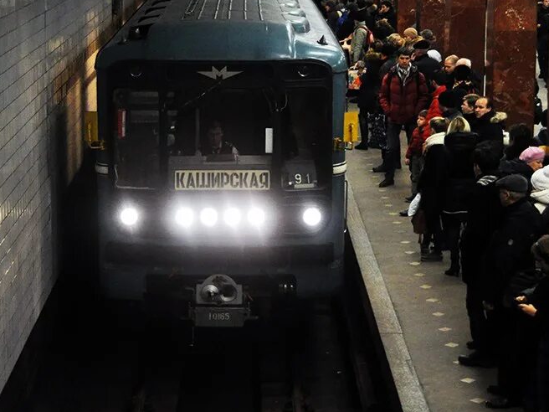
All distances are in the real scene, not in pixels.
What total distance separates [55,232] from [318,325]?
2.53m

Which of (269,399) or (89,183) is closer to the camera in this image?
(269,399)

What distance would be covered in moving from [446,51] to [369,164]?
16.2ft

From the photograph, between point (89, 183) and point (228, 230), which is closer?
point (228, 230)

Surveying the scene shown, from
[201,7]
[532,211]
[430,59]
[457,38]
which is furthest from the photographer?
[457,38]

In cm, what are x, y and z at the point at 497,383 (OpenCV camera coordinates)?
(148, 117, 939)

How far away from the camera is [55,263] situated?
1025 centimetres

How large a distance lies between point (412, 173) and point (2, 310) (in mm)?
6657

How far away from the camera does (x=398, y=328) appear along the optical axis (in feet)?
35.0

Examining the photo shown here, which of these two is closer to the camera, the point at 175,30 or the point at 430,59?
the point at 175,30

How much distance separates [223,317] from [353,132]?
1.55m

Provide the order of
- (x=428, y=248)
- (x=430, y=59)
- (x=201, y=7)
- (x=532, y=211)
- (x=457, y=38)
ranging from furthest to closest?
(x=457, y=38)
(x=430, y=59)
(x=428, y=248)
(x=201, y=7)
(x=532, y=211)

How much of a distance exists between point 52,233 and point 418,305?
10.1ft

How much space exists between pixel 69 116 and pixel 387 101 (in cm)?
507

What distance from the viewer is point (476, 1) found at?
69.8ft

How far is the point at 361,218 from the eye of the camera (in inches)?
573

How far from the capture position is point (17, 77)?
8.48 metres

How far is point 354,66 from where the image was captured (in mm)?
19507

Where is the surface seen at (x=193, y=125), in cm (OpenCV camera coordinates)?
(-55, -55, 950)

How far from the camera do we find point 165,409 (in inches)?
373

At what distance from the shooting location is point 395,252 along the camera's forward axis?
43.0 feet

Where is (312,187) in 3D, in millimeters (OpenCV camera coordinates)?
(258, -122, 9552)

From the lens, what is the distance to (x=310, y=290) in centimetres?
974
